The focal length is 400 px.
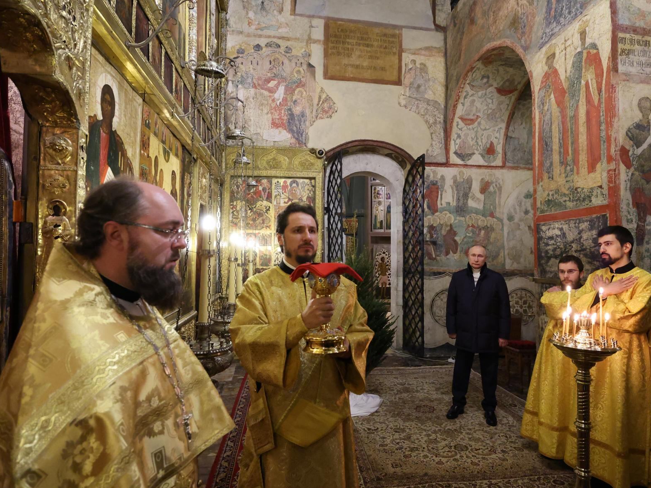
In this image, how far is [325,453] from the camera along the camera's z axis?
87.6 inches

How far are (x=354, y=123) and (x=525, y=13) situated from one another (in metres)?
4.16

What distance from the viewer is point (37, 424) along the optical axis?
3.39ft

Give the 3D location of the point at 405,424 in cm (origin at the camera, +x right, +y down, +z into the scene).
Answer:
(98, 223, 489)

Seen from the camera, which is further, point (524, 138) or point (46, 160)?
point (524, 138)

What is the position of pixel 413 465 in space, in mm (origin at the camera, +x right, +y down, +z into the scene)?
(856, 2167, 3863)

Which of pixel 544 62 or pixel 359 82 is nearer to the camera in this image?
pixel 544 62

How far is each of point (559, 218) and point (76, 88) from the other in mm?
5820

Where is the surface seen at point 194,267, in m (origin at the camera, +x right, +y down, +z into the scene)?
(-1.94, 0.35, 5.95)

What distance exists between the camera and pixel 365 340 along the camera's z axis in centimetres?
234

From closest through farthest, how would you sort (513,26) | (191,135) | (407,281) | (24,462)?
(24,462) → (191,135) → (513,26) → (407,281)

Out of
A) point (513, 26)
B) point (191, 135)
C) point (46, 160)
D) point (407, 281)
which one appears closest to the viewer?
point (46, 160)

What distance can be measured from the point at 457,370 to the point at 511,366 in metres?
2.53

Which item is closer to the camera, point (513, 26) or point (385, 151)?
point (513, 26)

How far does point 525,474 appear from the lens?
3666 millimetres

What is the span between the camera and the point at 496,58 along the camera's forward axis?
28.4 ft

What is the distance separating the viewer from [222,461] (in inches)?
154

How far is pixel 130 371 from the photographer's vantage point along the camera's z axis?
1.23 m

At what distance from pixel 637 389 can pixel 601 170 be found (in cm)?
284

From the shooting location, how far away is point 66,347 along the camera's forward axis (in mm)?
1146

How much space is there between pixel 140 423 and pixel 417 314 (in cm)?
854

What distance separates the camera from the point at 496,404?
5131 mm

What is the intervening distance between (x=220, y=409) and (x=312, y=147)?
28.6ft
